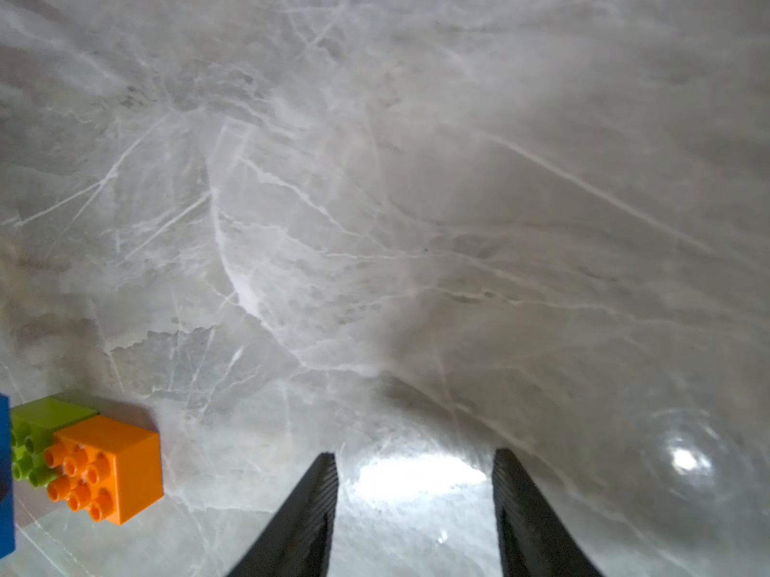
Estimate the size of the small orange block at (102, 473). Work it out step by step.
True size ≈ 4.9 cm
Edge pixels: (99, 416), (106, 519)
Size in the image = √((106 - 99)² + (519 - 416)²) = 103 px
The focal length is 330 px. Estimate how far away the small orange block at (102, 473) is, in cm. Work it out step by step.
Distance = focal length · true size / size in the image = 330 · 4.9 / 103 = 15.7 cm
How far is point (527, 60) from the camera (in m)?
0.09
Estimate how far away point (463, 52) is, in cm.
9.7
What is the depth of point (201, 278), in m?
0.14
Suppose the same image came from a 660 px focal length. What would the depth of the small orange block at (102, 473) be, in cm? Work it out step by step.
Distance = focal length · true size / size in the image = 660 · 4.9 / 103 = 31.4 cm
